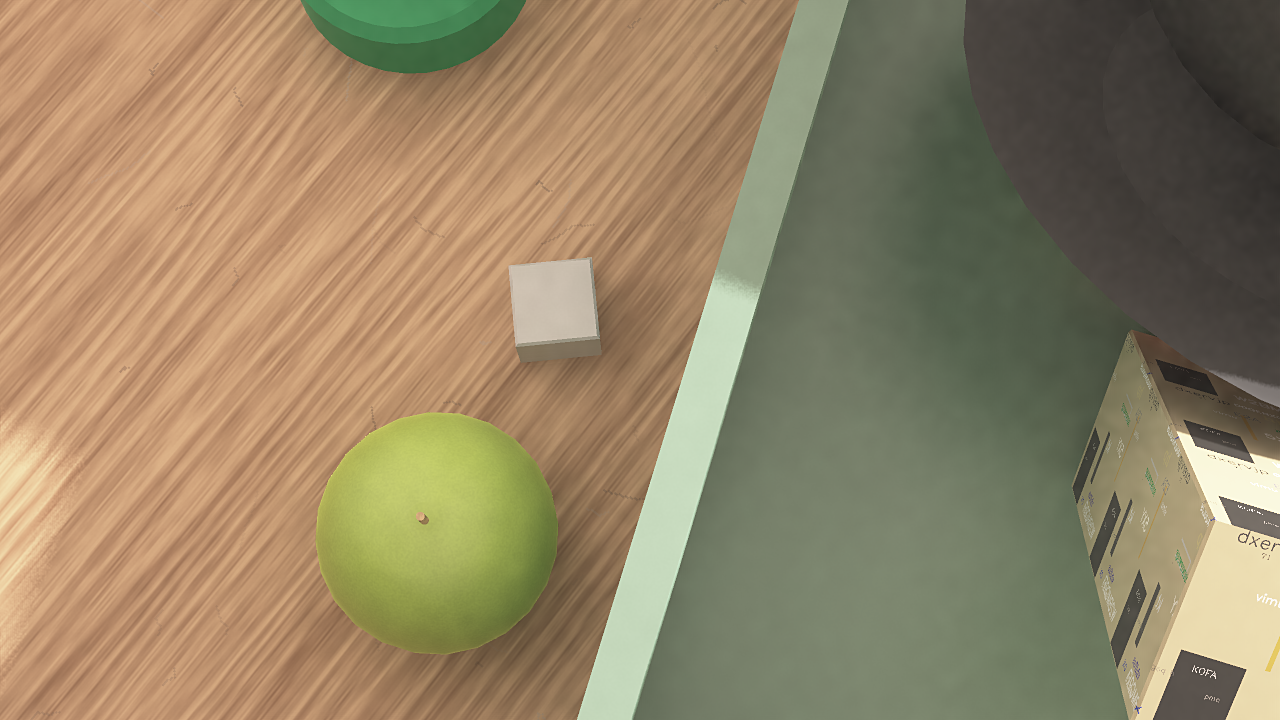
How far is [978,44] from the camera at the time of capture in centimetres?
50.4

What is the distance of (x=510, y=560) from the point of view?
515mm

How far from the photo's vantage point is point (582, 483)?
57.9 centimetres

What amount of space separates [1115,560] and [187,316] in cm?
30.8

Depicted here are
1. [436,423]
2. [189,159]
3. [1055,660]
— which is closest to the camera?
[436,423]

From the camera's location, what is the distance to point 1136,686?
42.5 cm

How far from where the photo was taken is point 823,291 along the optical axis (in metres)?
0.589

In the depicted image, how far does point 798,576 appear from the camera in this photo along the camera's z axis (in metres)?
0.570

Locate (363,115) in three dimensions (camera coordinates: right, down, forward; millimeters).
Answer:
(-94, -83, 604)

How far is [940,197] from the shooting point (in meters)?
0.595

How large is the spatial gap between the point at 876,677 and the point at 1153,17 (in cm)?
22.3

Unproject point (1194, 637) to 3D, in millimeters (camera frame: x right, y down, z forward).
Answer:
(129, 65, 413)

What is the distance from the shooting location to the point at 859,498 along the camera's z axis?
57.5 cm

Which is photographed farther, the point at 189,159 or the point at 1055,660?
the point at 189,159

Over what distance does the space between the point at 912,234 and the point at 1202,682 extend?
21.6 centimetres

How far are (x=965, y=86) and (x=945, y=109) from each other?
1.1 centimetres

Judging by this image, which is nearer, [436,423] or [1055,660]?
[436,423]

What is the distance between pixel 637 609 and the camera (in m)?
0.452

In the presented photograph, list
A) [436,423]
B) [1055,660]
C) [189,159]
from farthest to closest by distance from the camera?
[189,159], [1055,660], [436,423]

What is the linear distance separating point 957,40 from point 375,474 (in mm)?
251

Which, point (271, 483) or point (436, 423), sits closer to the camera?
point (436, 423)

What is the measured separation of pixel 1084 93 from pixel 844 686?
0.198m

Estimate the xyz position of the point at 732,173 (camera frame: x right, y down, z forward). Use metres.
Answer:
(0.031, -0.063, 0.600)
